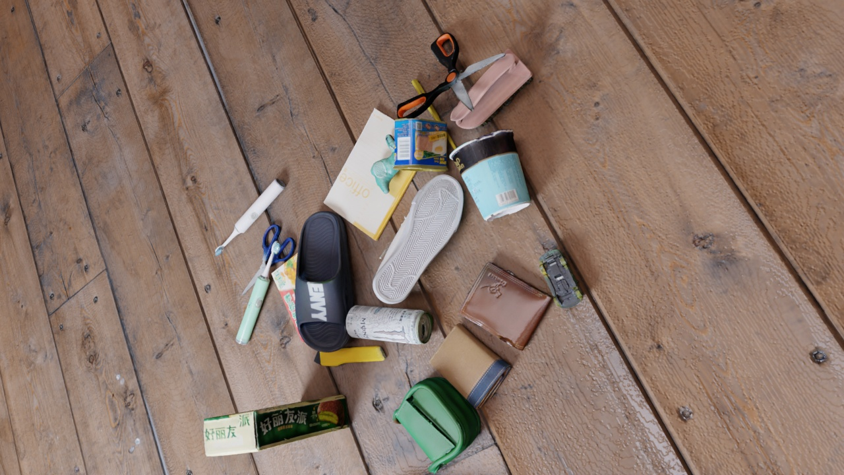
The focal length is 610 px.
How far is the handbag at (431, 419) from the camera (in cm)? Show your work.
Edge pixels: (413, 385), (461, 452)
Real span across the view ≈ 13.5 cm
Apparent span = √((461 - 413)² + (452 - 385)²) = 82 px
Distance = focal length · real span / apparent span = 610 · 13.5 / 82 = 100.4 cm
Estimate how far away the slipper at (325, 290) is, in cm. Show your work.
Edge pixels: (325, 211), (325, 352)
Real span across the view ≈ 25.5 cm
Apparent span = 352 - 211 = 141 px
Distance = focal length · real span / apparent span = 610 · 25.5 / 141 = 110.3 cm
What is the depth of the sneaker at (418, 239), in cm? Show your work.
Edge pixels: (452, 176), (386, 304)
Real span across the view ≈ 24.5 cm
Apparent span = √((452 - 386)² + (304 - 176)²) = 144 px
Distance = focal length · real span / apparent span = 610 · 24.5 / 144 = 103.8 cm
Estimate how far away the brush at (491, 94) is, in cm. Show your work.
Edge pixels: (456, 124), (521, 61)
Real span across the view ≈ 15.0 cm
Apparent span = √((521 - 456)² + (124 - 61)²) = 91 px
Distance = focal length · real span / apparent span = 610 · 15.0 / 91 = 100.5 cm
